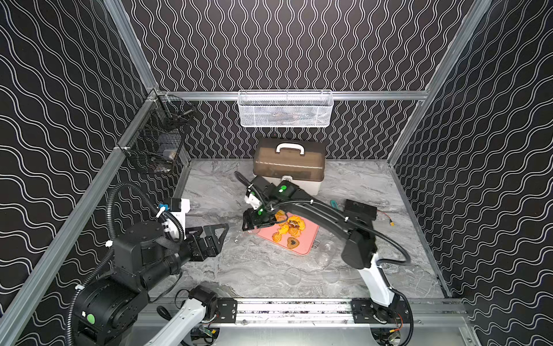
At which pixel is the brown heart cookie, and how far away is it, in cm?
(291, 242), 90.9 cm
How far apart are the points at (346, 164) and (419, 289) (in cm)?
66.9
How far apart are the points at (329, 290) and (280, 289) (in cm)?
18.5
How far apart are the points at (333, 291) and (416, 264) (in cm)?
36.8
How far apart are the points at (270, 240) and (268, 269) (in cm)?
11.9
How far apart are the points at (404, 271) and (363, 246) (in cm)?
49.6
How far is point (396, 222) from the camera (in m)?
0.98
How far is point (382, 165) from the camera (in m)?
1.21
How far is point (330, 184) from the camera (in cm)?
111.2
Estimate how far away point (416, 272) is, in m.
0.84
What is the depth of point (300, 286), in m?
0.81
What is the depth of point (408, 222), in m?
0.98
